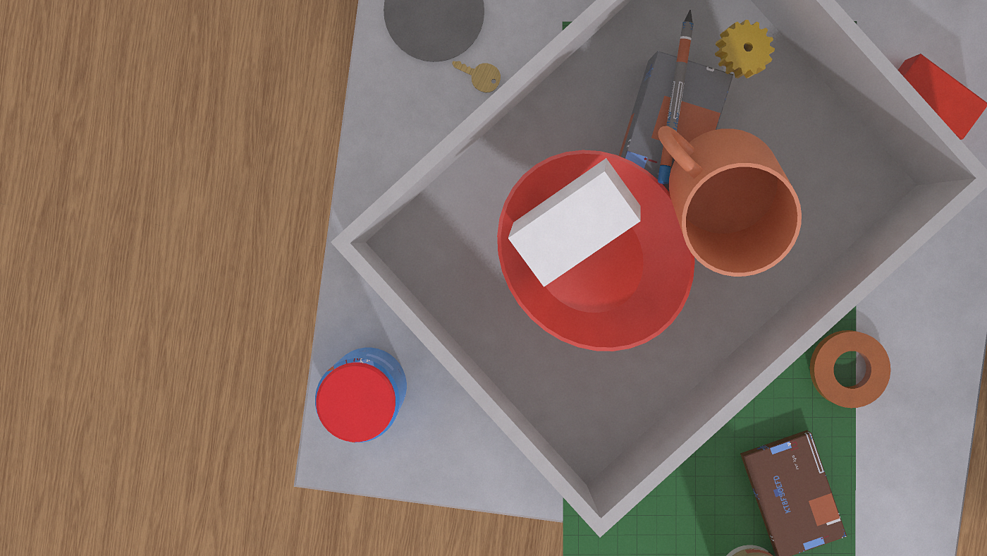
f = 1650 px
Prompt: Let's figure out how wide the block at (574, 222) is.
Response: I'd estimate 0.05 m.

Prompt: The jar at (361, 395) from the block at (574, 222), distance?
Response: They're about 0.21 m apart.

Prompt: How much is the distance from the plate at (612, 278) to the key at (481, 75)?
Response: 0.22 m

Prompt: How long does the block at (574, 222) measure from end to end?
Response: Best guess, 0.09 m.

